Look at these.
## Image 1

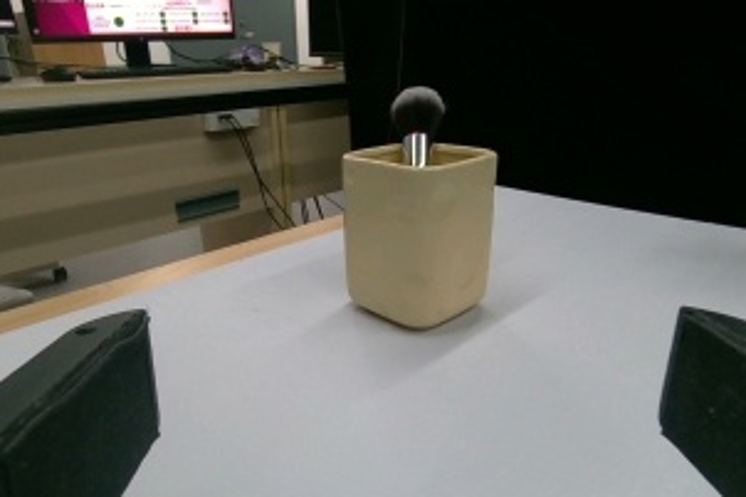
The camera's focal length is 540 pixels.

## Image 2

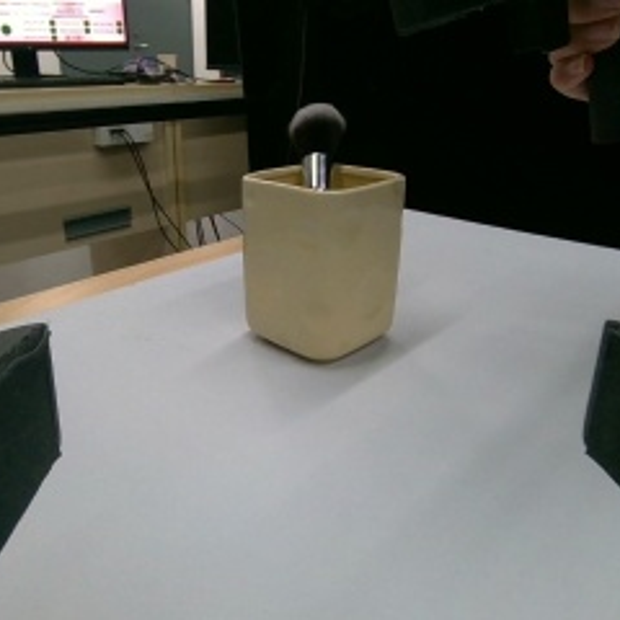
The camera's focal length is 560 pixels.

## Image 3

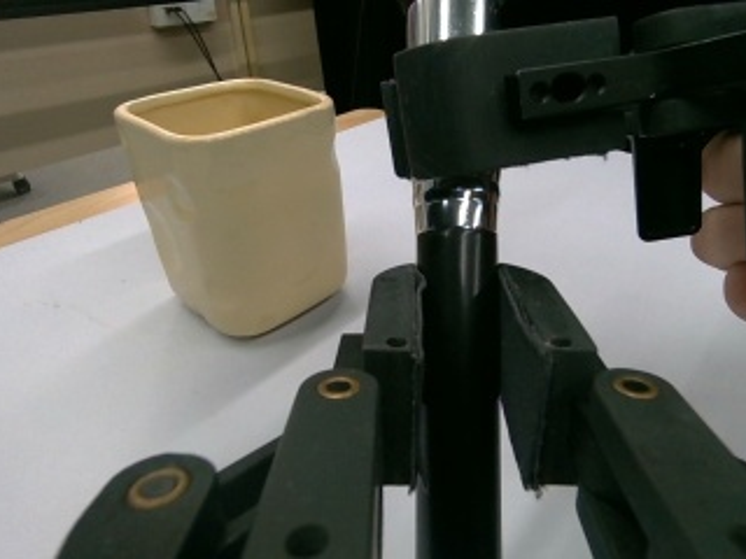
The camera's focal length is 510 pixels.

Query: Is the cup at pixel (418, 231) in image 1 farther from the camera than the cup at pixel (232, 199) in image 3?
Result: yes
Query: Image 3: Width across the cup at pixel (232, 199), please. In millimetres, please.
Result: 96 millimetres
